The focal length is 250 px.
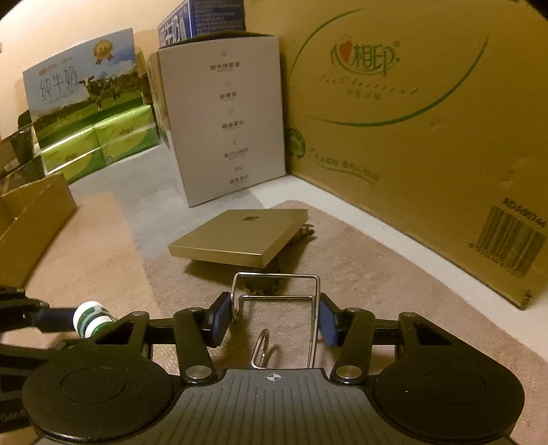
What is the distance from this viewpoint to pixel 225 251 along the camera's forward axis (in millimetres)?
167

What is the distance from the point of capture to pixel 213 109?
237mm

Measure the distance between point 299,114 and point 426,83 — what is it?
157 mm

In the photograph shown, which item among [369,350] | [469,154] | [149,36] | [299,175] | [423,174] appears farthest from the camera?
[149,36]

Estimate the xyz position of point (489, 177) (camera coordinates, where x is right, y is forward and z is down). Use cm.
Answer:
(15.6, 13.2, -4.3)

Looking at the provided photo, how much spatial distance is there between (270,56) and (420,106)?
0.169 meters

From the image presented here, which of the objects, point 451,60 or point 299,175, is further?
point 299,175

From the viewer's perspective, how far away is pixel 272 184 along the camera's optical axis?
31.5cm

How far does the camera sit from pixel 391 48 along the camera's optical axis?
143 mm

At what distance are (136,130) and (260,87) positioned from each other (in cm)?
34.9

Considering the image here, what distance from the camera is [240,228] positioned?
0.663 ft

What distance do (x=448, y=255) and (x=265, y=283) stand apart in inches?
6.39

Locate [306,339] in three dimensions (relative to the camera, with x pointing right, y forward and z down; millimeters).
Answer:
(21, 155, 66)

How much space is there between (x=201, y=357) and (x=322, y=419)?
0.125 ft

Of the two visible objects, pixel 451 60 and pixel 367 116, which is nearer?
pixel 451 60

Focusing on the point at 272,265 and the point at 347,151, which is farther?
the point at 347,151

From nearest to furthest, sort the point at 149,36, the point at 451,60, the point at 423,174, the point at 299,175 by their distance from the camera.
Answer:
the point at 451,60 → the point at 423,174 → the point at 299,175 → the point at 149,36

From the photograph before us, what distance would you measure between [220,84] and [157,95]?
2.80 inches

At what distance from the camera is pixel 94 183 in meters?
0.386

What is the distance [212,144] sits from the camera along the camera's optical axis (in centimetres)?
25.9

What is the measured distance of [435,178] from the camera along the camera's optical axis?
0.172m

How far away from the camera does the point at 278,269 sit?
0.203 meters

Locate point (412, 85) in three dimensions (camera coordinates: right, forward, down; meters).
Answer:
(0.107, 0.149, -0.115)
